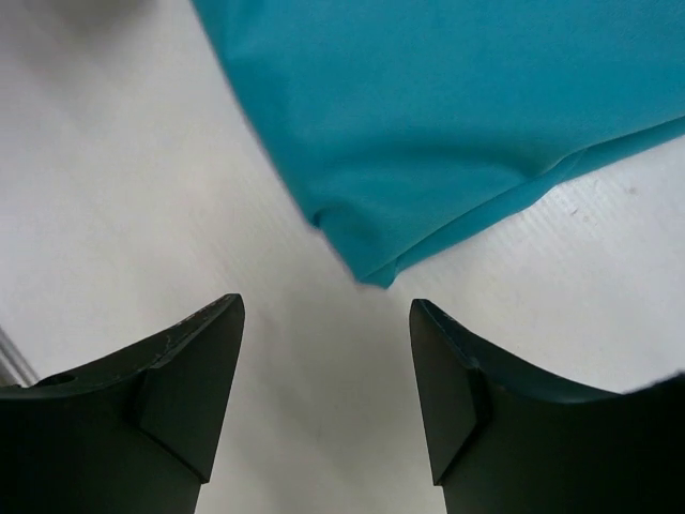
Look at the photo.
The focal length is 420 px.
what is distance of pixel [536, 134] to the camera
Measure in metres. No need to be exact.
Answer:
0.18 m.
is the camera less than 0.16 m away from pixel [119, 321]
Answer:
No.
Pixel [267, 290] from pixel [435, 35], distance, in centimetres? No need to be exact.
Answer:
14 cm.
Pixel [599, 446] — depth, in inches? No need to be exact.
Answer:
2 in.
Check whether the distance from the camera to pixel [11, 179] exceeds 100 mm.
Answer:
Yes.
